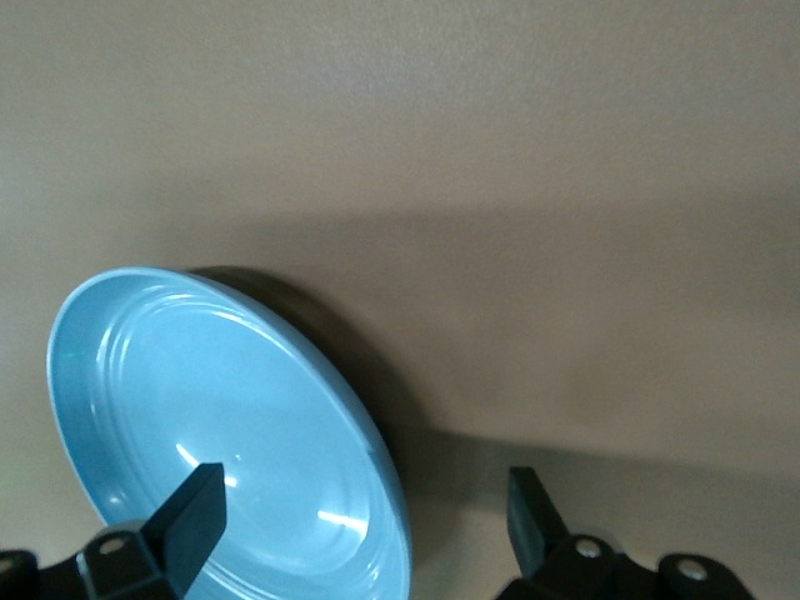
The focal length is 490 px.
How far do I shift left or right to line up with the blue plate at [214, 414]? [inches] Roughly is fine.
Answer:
Left 3 in.
